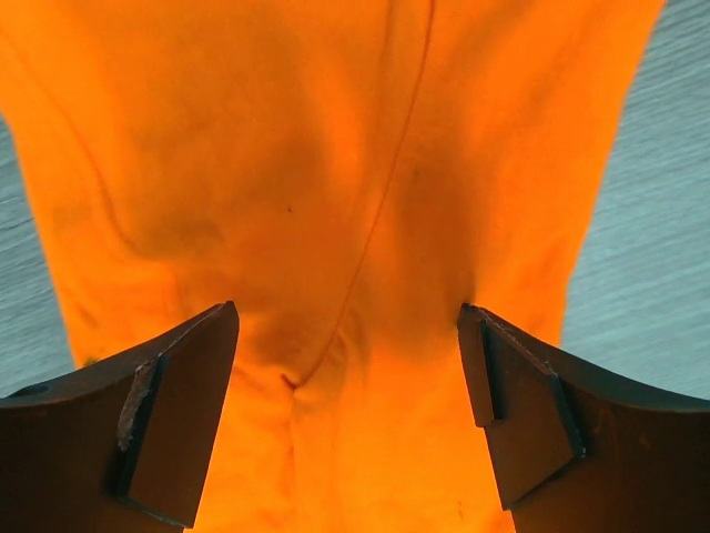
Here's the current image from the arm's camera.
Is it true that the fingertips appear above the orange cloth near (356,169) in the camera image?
No.
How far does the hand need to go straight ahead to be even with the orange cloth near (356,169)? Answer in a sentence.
The orange cloth is 3.9 centimeters ahead.
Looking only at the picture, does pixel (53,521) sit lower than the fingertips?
Yes.
